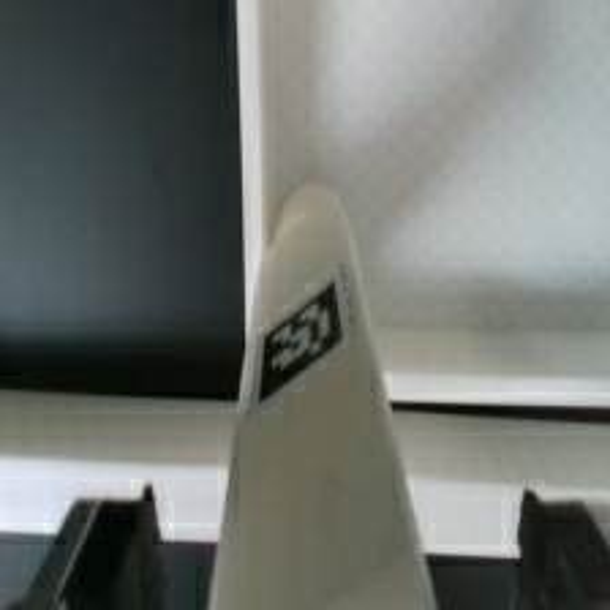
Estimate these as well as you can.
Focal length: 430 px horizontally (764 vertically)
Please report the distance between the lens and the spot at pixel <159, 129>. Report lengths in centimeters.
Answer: It's about 17.2 centimeters away.
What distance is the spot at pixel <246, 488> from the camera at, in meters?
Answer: About 0.080 meters from the camera.
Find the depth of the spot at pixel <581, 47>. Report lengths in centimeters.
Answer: The depth is 16.7 centimeters.
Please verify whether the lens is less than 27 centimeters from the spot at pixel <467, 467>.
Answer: yes
